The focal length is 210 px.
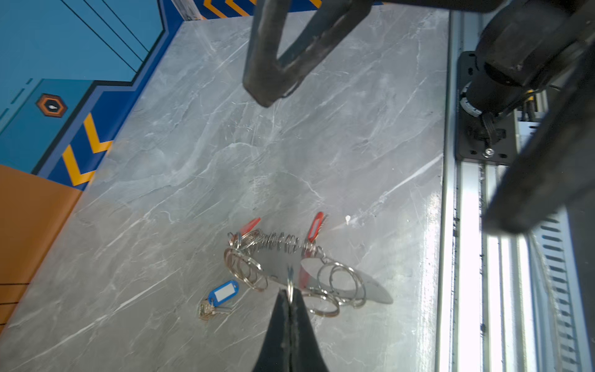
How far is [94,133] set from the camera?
516 millimetres

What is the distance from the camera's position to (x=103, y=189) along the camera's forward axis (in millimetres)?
469

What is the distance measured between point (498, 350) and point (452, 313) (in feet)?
0.157

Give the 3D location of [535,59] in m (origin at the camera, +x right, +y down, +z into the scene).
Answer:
(0.253, -0.117, 0.214)

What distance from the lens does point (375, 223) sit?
0.308 meters

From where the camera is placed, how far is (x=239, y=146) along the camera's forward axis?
16.53 inches

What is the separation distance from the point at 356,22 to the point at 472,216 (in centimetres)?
30.7

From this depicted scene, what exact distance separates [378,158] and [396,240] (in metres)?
0.122

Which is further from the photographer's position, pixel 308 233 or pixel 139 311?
pixel 139 311

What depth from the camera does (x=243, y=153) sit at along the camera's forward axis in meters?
0.411

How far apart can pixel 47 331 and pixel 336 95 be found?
66.9 centimetres

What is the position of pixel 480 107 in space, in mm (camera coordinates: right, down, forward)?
(276, -101, 301)

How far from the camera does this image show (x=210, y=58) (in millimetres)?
548

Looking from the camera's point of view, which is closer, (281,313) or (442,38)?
(281,313)

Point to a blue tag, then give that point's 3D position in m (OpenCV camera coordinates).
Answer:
[222,292], at (-0.104, 0.160, 0.323)

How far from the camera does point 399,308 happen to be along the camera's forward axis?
26.5 cm

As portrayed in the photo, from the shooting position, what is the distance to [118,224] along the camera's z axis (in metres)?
0.423

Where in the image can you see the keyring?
(253, 239)

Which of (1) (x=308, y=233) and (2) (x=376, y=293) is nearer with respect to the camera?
(2) (x=376, y=293)
